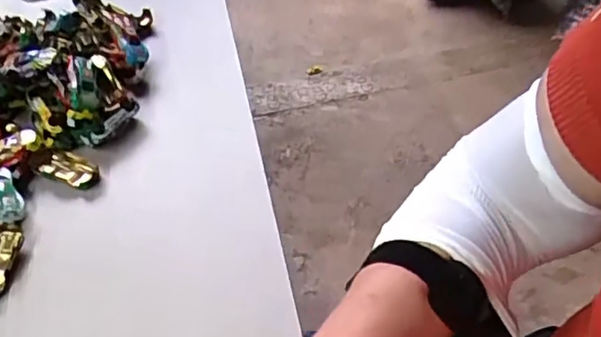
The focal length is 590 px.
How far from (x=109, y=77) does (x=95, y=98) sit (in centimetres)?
4.3

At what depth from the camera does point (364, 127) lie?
1.65 m

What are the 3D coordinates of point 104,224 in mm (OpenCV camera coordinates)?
(-167, 48, 501)

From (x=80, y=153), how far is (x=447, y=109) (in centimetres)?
129.6

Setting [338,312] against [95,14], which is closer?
[338,312]

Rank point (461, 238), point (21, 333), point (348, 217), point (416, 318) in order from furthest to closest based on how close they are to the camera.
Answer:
point (348, 217)
point (21, 333)
point (461, 238)
point (416, 318)

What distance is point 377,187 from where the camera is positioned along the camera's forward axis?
1.48 metres

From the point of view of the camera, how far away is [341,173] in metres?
1.52

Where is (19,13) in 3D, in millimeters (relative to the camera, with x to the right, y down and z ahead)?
(-343, -189, 718)

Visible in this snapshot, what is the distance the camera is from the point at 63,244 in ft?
1.57

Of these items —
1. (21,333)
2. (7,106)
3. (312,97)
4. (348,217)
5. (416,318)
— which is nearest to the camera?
(416,318)

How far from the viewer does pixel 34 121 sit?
21.93 inches

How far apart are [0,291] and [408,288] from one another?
32.1 centimetres

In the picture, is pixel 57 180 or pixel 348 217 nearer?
pixel 57 180

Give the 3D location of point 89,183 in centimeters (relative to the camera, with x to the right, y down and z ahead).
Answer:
(-18.7, 1.4, 52.0)

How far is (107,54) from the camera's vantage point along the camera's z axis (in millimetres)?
616

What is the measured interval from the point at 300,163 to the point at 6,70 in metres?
1.01

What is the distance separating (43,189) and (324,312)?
2.677 ft

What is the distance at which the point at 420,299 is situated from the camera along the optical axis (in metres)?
0.29

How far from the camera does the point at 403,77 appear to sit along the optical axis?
1.78 meters

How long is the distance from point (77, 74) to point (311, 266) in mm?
838

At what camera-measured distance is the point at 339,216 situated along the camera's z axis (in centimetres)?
140.9

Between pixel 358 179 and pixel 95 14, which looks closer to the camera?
pixel 95 14
